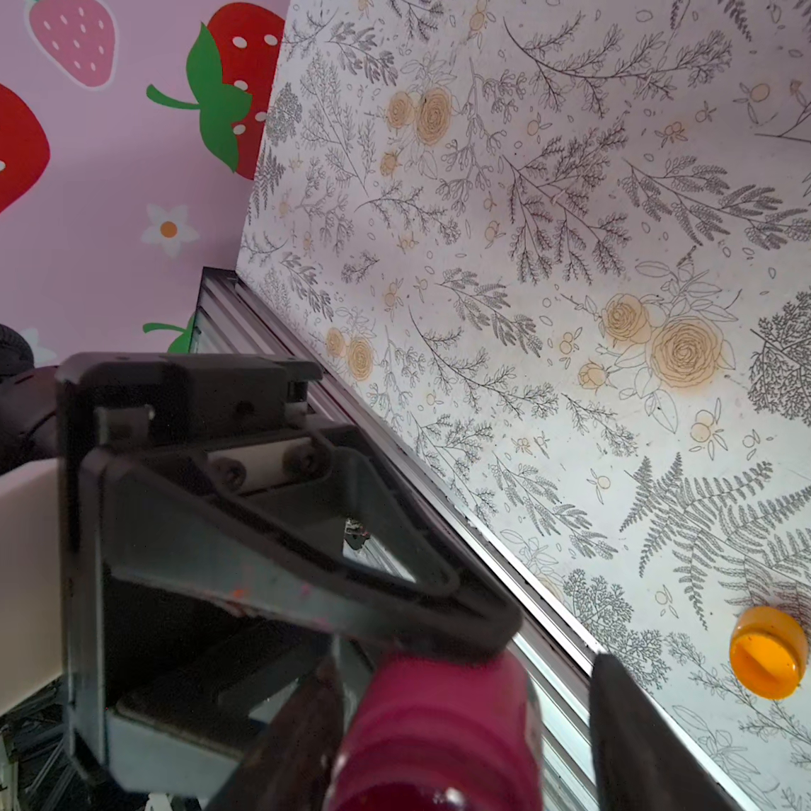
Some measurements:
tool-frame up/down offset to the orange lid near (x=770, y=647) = down by 4.4 in
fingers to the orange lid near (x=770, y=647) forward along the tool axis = 4.0 in
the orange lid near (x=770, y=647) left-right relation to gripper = right
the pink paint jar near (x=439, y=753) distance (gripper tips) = 1.0 in
